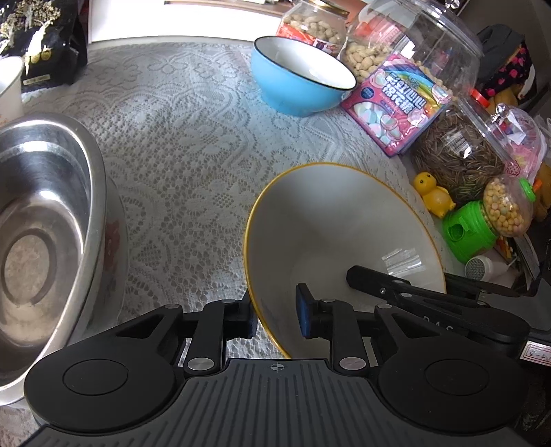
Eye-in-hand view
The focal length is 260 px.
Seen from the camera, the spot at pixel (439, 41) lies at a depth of 28.7 cm.
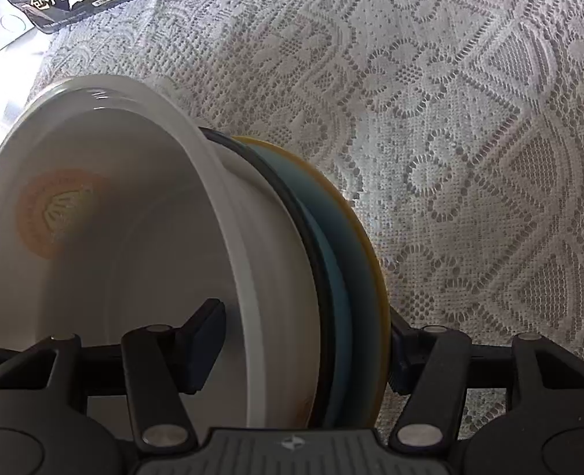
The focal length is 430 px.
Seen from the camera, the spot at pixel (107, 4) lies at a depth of 43.0 cm.
